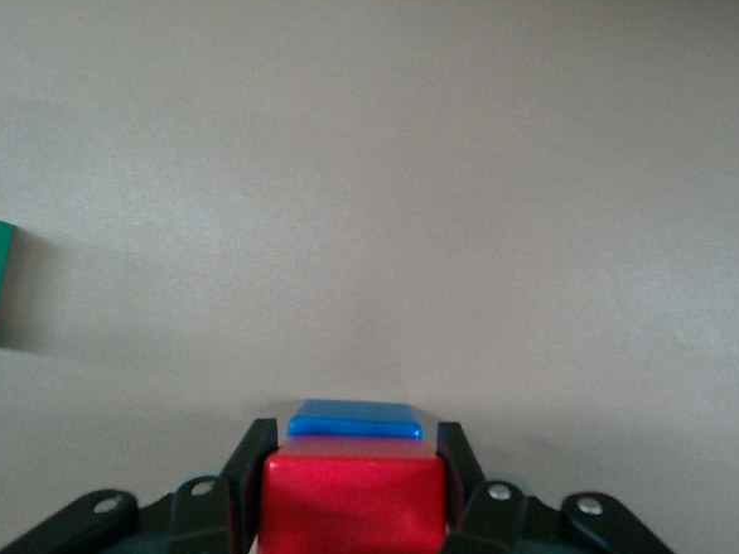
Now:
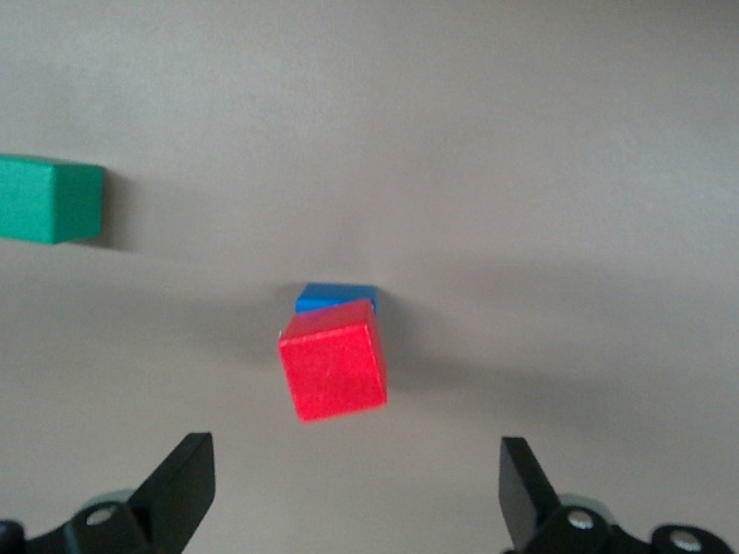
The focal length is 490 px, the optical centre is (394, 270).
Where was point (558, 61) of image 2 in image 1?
[644, 101]
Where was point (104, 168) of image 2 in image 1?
[15, 227]
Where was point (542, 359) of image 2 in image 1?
[669, 525]
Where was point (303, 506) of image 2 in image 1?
out of view
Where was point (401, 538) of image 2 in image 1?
out of view
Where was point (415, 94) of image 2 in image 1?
[463, 136]
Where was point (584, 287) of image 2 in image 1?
[717, 406]
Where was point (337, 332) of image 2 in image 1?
[369, 479]
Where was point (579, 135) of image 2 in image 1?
[683, 192]
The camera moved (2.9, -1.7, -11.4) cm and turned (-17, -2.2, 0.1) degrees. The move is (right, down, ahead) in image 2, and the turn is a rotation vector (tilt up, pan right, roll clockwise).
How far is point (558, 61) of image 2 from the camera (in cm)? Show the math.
Same point in image 1: (644, 101)
Lens distortion: small
Corrected for the turn = (644, 101) rotated by (17, 2.2, -0.1) degrees = (714, -94)
Shift in x = 714 - 558 = 156 px
Pixels from centre = 714 - 394 = 320 px
Depth = (focal length * move right - pixels from centre * move ahead) / shift = (490 * 2.9 - 320 * (-11.4)) / 156 = (1421 - (-3648)) / 156 = 5069 / 156 = 32.5 cm
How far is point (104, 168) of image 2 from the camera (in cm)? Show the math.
Same point in image 1: (15, 227)
Lens distortion: small
Corrected for the turn = (15, 227) rotated by (17, 2.2, -0.1) degrees = (18, 76)
Shift in y = 76 - 168 = -92 px
Pixels from centre = 76 - 270 = -194 px
Depth = (focal length * move down - pixels from centre * move ahead) / shift = (490 * (-1.7) - (-194) * (-11.4)) / (-92) = (-833 - 2211.6) / (-92) = -3044.6 / (-92) = 33.1 cm
